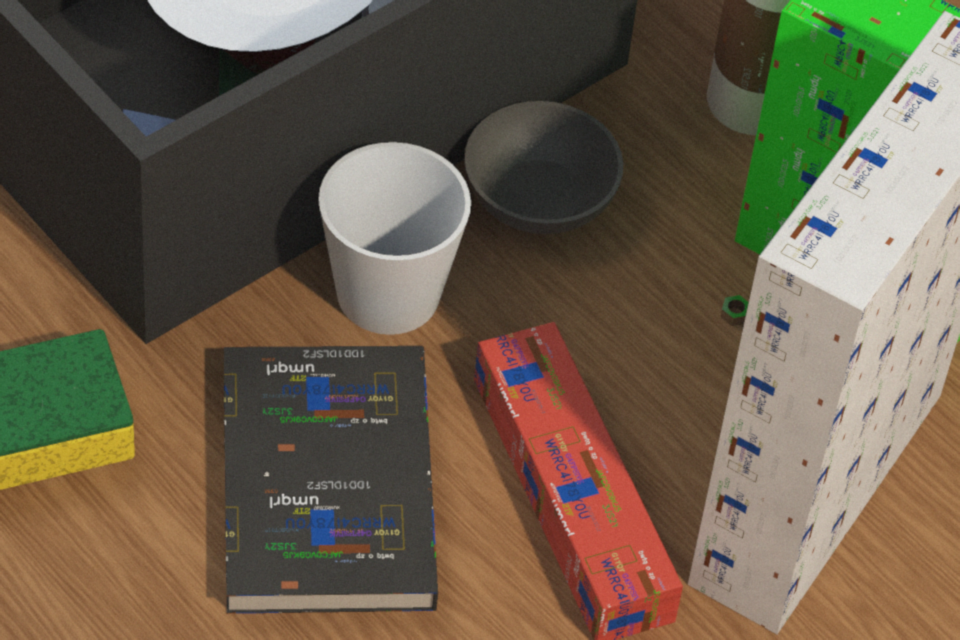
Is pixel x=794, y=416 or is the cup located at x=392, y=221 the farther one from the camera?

The cup located at x=392, y=221.

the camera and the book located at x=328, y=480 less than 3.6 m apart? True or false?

True.

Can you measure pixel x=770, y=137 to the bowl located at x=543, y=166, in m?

0.17 m.

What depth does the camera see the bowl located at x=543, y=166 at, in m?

2.02 m.

